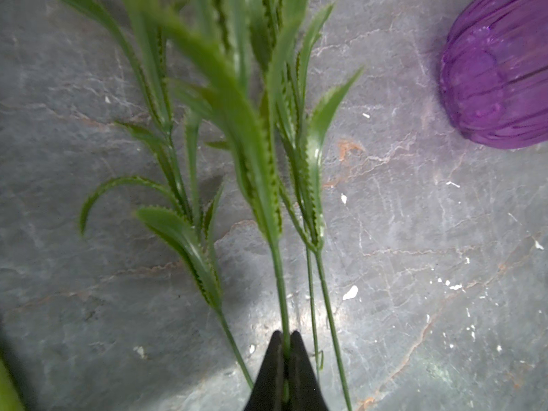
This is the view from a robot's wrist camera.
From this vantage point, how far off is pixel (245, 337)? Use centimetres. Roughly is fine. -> Approximately 12 cm.
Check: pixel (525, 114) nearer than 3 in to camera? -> nope
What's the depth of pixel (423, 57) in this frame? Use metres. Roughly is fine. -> The depth is 0.16 m.
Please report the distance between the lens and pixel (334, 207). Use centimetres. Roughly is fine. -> The depth is 14 cm.
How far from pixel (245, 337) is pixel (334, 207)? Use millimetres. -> Estimated: 82 mm.
